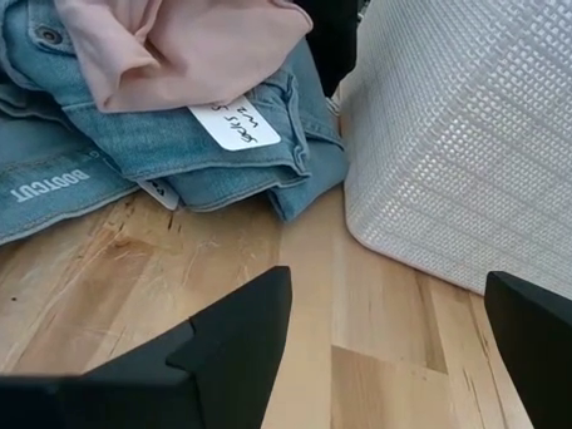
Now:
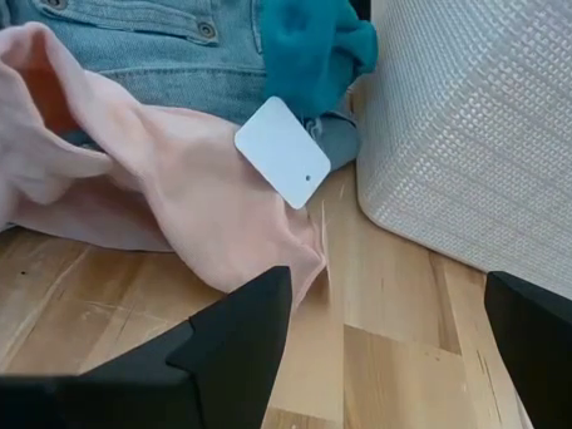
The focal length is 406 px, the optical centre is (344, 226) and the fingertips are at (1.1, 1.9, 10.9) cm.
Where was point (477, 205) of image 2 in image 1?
[461, 226]
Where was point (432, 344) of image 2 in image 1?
[418, 364]
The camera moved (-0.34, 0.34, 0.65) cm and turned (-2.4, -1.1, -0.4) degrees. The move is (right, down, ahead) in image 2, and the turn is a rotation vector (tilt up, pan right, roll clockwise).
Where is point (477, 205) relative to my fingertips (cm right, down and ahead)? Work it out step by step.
In image 1: (461, 226)
Lens distortion: small
Corrected for the turn = (461, 226) rotated by (2.4, 1.1, 0.4) degrees = (470, 210)
Parallax in x = 470 − 477 = -7 px, too small to triangulate
Depth by eye ≈ 27.9 cm
Right of the camera = (x − centre x) × depth / focal length = (477 − 344) × 27.9 / 406 = 9.1 cm
Down from the camera = (y − centre y) × depth / focal length = (205 − 226) × 27.9 / 406 = -1.4 cm
From the fingertips = (right, down, depth) − fingertips = (9.1, -1.4, 27.9) − (1.1, 1.9, 10.9) = (8.0, -3.3, 17.0) cm
Between the fingers? no
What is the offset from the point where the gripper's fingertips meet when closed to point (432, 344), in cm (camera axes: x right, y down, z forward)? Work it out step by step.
In image 1: (418, 364)
Lens distortion: small
Corrected for the turn = (418, 364) rotated by (2.4, 1.1, 0.4) degrees = (424, 346)
Parallax in x = 424 − 432 = -8 px, too small to triangulate
Depth by eye ≈ 25.5 cm
Right of the camera = (x − centre x) × depth / focal length = (432 − 344) × 25.5 / 406 = 5.5 cm
Down from the camera = (y − centre y) × depth / focal length = (344 − 226) × 25.5 / 406 = 7.4 cm
From the fingertips = (right, down, depth) − fingertips = (5.5, 7.4, 25.5) − (1.1, 1.9, 10.9) = (4.4, 5.5, 14.6) cm
Between the fingers? no
